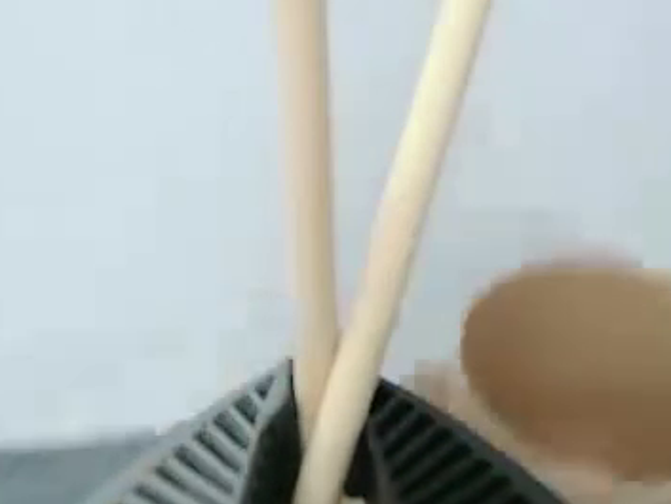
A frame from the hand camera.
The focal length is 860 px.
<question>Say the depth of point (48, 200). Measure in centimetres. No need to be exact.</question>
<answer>39 cm</answer>
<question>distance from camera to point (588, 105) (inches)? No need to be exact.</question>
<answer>15 in</answer>
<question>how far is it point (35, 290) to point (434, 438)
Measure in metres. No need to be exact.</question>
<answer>0.35 m</answer>
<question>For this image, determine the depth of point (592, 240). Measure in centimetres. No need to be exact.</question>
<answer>43 cm</answer>
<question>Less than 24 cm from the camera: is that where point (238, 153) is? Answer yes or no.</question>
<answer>no</answer>
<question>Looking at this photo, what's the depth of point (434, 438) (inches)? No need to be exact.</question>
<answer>4 in</answer>
